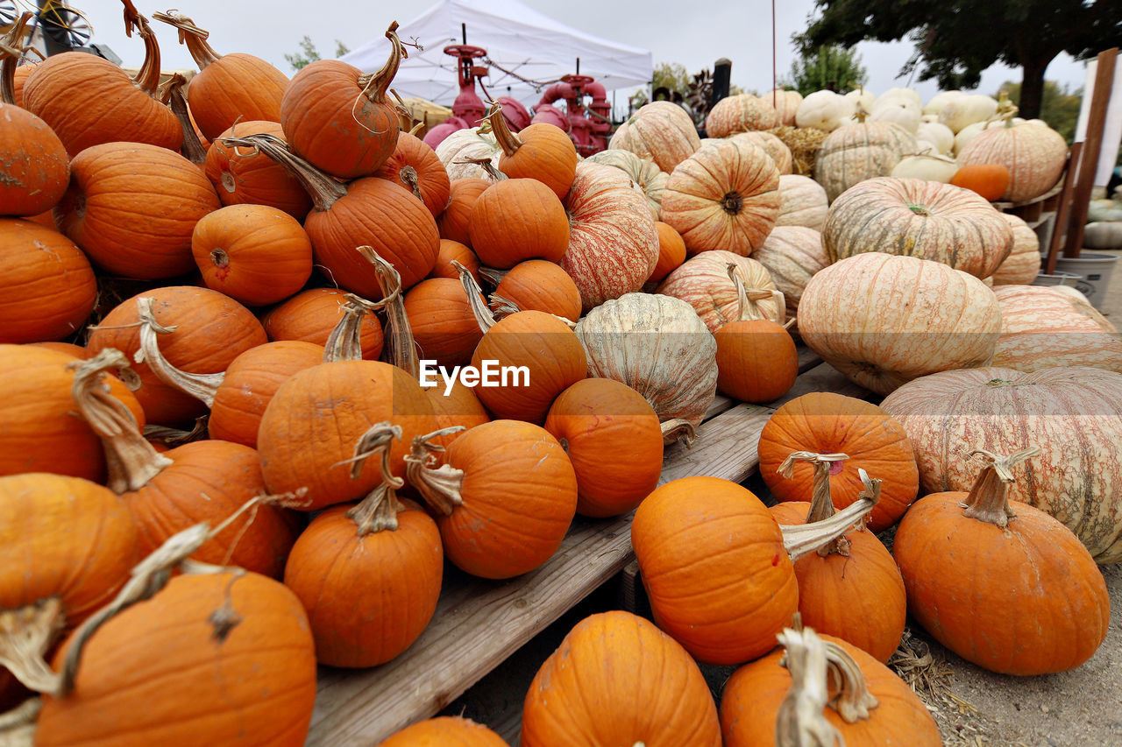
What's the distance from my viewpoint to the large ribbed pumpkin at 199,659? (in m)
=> 0.491 metres
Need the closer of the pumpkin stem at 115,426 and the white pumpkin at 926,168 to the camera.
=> The pumpkin stem
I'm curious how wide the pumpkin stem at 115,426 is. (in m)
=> 0.041 metres
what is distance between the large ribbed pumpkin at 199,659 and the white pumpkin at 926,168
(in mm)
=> 2564 millimetres
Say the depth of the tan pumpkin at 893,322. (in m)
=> 1.233 metres
